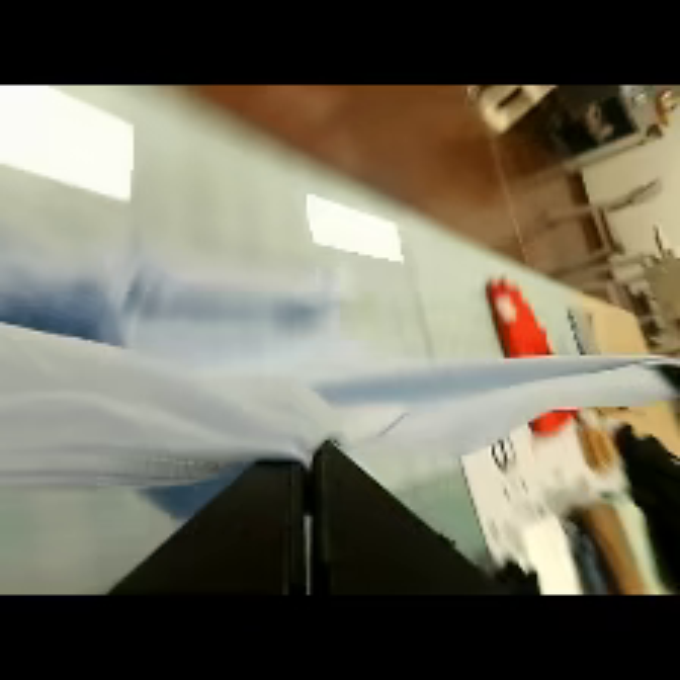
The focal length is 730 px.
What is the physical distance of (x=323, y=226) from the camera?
939mm

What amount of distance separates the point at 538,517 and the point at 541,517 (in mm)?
18

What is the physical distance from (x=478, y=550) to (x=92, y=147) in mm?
720

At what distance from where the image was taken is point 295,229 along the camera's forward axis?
0.88 m

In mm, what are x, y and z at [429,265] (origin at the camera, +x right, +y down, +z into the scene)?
(183, -141, 1190)

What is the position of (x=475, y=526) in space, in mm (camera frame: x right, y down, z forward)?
(222, 246, 1026)

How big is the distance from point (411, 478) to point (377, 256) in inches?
12.58

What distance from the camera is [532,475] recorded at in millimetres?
1294

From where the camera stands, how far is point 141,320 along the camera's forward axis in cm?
60.1

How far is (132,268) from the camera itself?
61.7cm

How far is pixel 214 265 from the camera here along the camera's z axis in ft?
2.36

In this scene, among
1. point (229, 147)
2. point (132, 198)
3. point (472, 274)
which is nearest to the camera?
point (132, 198)

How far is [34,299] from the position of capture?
0.52 metres

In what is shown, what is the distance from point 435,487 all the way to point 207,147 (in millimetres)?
521

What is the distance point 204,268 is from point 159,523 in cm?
25.8

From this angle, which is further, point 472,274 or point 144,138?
point 472,274

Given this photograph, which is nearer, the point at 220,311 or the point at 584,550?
the point at 220,311

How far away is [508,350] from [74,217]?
0.95m

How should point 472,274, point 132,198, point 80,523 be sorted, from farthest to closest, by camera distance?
point 472,274, point 132,198, point 80,523

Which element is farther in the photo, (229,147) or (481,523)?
(481,523)

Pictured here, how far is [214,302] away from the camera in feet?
2.27

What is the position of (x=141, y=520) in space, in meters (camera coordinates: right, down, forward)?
(-0.133, 0.128, 0.550)

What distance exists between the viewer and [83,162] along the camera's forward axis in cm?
62.4
